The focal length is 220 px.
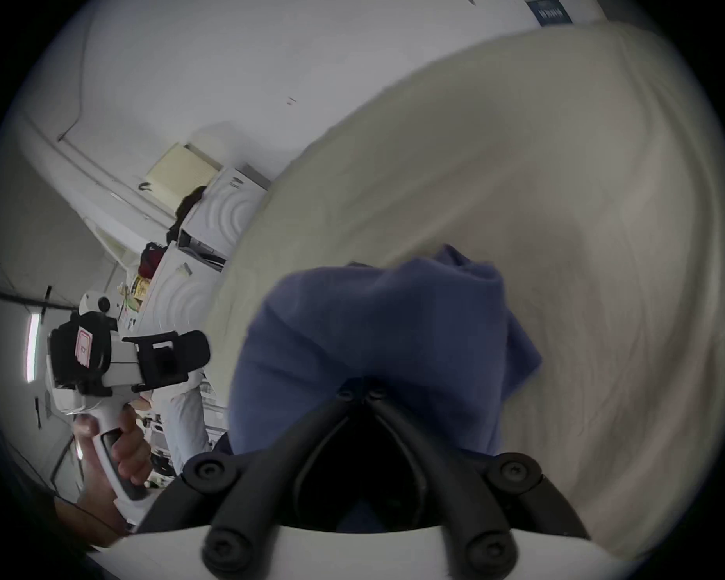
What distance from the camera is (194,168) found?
1133mm

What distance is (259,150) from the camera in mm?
1174

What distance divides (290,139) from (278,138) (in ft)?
0.284

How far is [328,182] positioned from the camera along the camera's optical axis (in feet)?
1.180

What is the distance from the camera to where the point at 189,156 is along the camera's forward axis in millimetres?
1091

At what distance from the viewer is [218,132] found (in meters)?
1.030

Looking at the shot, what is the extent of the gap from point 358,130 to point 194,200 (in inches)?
45.10

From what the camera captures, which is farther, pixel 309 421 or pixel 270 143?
pixel 270 143

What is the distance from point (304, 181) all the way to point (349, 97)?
0.713 metres

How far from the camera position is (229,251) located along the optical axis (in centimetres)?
114.1

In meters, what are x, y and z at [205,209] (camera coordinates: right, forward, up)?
(-0.924, 1.036, 0.472)

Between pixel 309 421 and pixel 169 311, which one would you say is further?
pixel 169 311

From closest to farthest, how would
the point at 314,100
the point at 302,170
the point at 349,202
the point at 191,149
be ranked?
the point at 349,202, the point at 302,170, the point at 314,100, the point at 191,149

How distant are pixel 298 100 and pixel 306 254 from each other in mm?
1103

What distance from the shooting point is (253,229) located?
0.713 meters

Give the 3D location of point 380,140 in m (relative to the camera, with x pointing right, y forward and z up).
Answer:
(0.029, 0.300, 0.238)

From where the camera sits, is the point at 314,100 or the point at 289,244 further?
the point at 314,100

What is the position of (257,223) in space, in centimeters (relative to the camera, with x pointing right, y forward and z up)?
(-37.6, 71.6, 23.5)

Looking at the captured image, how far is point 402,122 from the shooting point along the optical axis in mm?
283

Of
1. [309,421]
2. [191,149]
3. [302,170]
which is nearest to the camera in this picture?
[309,421]

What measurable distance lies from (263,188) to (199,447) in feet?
4.994

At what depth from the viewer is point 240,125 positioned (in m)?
0.987

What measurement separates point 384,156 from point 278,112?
113.6 centimetres
